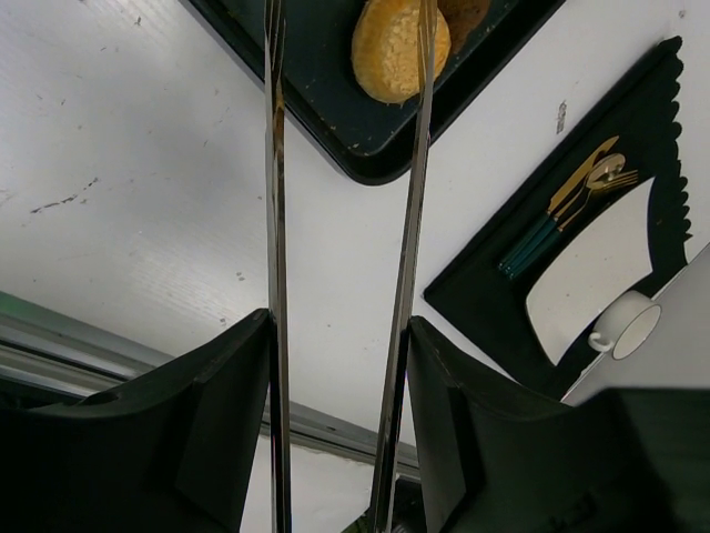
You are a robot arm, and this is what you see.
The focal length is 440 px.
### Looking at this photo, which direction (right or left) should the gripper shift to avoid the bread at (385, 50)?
left

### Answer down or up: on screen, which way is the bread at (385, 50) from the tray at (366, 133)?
up

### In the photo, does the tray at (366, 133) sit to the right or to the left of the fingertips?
right

